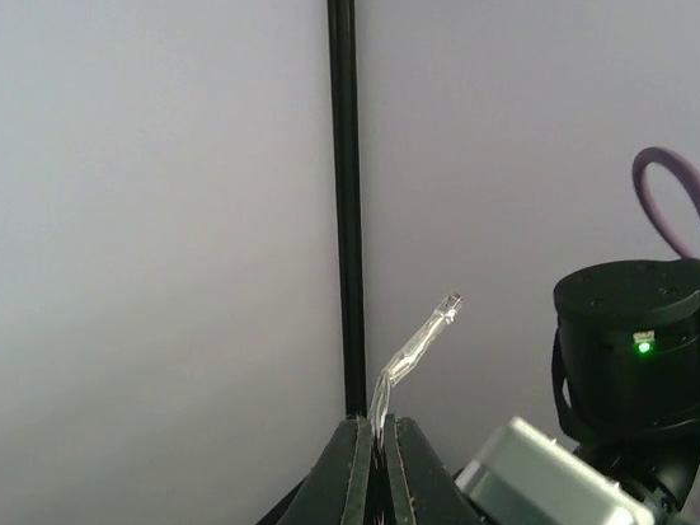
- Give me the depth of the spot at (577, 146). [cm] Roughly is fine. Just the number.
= 60
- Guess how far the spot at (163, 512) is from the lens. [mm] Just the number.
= 622
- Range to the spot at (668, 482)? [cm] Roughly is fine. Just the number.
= 19
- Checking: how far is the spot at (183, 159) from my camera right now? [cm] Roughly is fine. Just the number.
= 57
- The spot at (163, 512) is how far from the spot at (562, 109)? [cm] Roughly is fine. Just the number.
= 70
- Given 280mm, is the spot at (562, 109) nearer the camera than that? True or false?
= false
